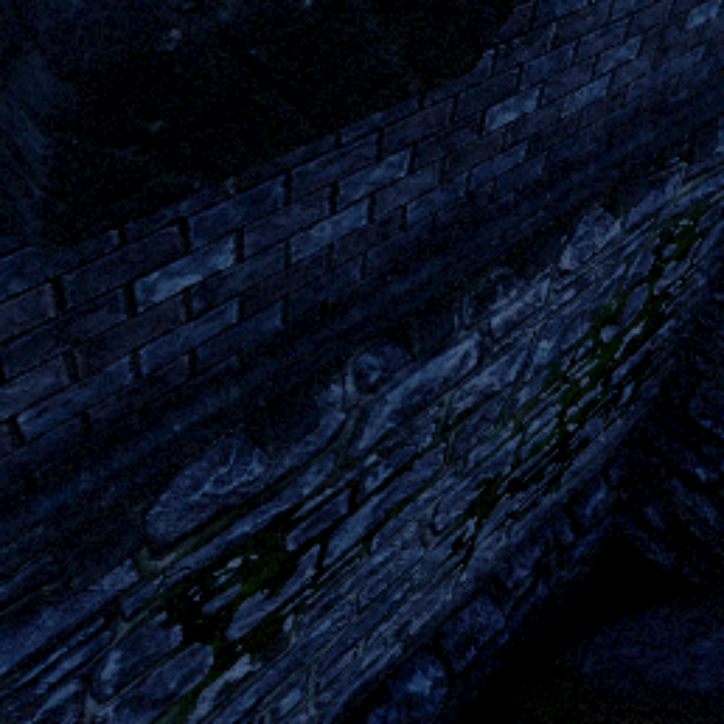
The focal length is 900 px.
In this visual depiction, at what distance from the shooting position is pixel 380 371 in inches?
217

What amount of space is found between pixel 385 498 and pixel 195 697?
178 centimetres

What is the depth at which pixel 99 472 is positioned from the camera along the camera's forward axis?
3.18m

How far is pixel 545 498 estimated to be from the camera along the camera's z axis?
36.1ft

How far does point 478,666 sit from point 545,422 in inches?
170

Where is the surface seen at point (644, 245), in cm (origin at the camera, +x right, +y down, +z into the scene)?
(250, -104, 760)

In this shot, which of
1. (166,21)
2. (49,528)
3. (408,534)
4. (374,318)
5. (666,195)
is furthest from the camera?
(408,534)

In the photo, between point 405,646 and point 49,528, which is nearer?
point 49,528

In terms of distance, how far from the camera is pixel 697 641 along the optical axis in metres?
11.9

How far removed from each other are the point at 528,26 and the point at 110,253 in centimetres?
173

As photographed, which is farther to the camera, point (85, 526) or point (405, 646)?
point (405, 646)

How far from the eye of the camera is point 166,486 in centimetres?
469

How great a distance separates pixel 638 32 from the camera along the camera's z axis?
3.83m

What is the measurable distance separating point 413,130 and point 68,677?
3.61 m

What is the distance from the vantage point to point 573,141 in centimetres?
411

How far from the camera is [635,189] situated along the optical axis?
6.06m

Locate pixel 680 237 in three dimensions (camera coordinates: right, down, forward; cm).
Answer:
(308, -121, 824)

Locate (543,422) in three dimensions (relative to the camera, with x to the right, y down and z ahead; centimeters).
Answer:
(181, 53, 882)

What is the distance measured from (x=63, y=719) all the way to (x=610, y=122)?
4345mm

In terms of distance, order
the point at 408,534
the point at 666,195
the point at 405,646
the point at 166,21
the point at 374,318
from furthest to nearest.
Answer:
the point at 405,646 > the point at 408,534 > the point at 666,195 > the point at 374,318 > the point at 166,21

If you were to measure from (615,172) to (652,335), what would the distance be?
5.31 metres

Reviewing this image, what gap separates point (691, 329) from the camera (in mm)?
11206

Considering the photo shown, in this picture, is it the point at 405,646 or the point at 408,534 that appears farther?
the point at 405,646
